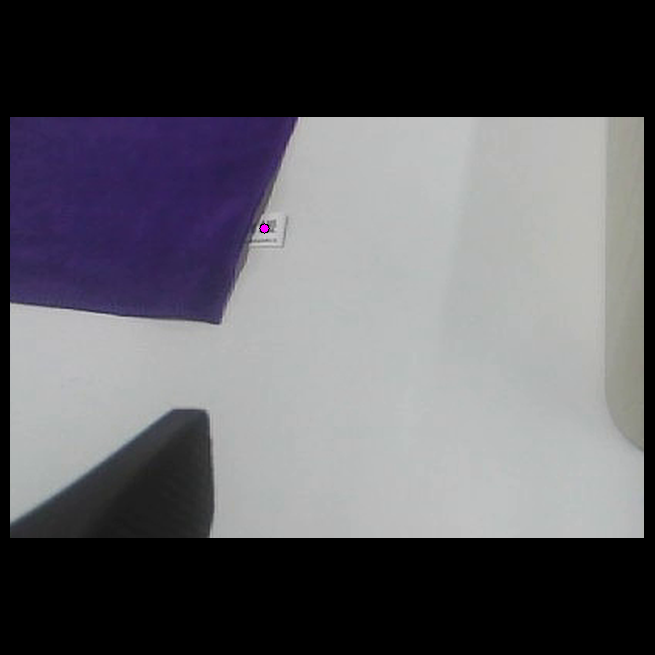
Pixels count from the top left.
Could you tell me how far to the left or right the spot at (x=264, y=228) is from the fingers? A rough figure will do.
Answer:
That's 10 centimetres to the left.
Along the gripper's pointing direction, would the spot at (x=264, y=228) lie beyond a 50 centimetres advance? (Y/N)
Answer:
N.
